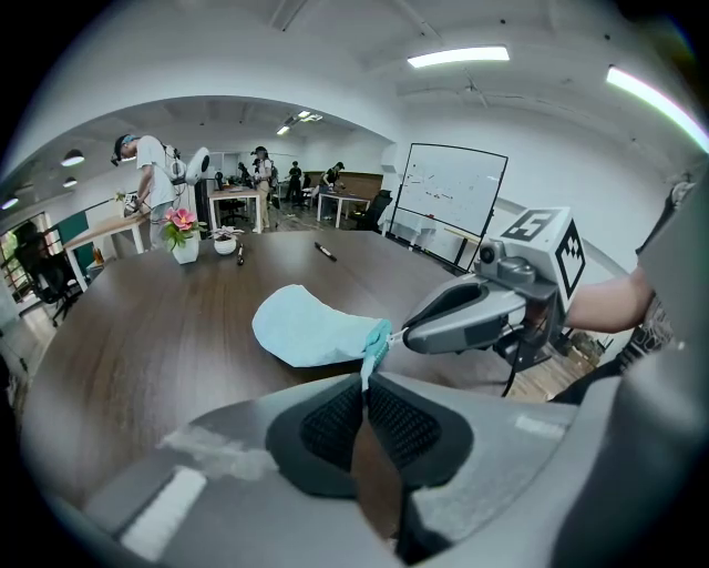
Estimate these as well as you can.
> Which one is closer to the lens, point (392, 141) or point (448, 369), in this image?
Point (448, 369).
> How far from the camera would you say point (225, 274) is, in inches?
Around 12.8 inches.
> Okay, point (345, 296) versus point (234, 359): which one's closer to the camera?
Point (234, 359).
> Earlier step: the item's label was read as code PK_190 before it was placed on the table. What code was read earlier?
PK_190
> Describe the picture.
Two grippers work on a soft, light blue item on a dark wooden table with potted flowers and pens, while people stand at other tables in a bright room with a whiteboard.
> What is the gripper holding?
It is pinching the teal end of a soft, light blue item.
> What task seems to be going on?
Handling a soft item with two grippers
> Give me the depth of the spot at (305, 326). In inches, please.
Around 8.6 inches.
